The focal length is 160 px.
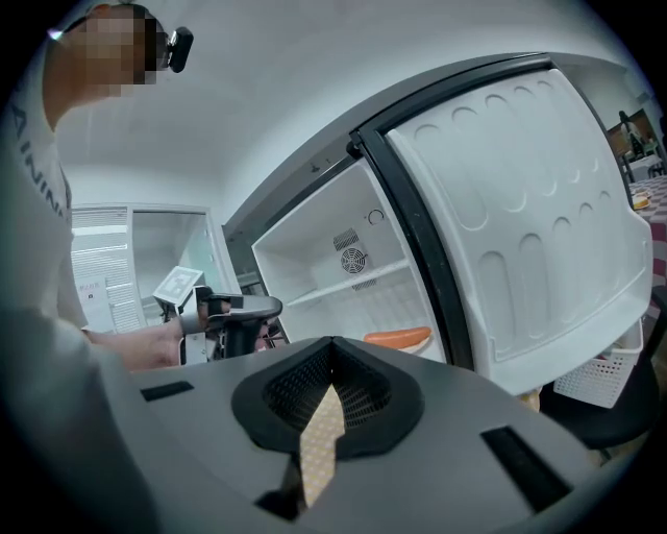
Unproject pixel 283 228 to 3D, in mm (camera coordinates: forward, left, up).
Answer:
(358, 120, 84)

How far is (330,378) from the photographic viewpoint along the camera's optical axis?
98 millimetres

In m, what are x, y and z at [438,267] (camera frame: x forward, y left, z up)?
(0.162, -0.119, -0.003)

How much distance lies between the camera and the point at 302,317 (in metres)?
0.463

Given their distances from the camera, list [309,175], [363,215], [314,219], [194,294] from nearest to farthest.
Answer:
[194,294], [314,219], [363,215], [309,175]

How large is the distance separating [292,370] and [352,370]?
1.37 inches

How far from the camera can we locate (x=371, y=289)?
0.477 m

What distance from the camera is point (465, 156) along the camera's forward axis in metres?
0.128

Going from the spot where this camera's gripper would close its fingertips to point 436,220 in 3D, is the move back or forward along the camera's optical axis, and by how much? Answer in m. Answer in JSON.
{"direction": "forward", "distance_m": 0.049}

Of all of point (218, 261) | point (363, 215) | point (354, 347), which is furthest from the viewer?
point (218, 261)

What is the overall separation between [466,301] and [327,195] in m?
0.280

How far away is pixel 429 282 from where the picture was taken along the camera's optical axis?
17.5 centimetres

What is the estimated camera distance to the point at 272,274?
424 millimetres

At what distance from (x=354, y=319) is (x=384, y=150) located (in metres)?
0.485

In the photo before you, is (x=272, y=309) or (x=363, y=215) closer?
(x=272, y=309)

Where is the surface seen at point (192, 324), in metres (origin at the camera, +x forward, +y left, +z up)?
(0.155, 0.184, -0.078)

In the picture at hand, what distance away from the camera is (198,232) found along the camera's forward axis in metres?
1.545

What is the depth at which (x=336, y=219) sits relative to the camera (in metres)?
0.419

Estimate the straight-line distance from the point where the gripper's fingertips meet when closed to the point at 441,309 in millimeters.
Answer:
153

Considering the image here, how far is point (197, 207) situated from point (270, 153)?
3.456 feet

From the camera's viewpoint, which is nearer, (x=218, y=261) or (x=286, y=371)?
(x=286, y=371)

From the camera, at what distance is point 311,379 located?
0.264 feet

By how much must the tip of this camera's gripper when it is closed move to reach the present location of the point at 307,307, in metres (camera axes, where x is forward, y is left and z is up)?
(0.386, 0.079, -0.084)

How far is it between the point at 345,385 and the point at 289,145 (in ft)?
5.047

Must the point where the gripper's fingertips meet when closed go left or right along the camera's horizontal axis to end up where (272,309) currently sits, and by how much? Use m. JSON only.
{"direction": "left", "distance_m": 0.084}

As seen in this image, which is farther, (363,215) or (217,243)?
(217,243)

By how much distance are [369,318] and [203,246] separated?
2019 mm
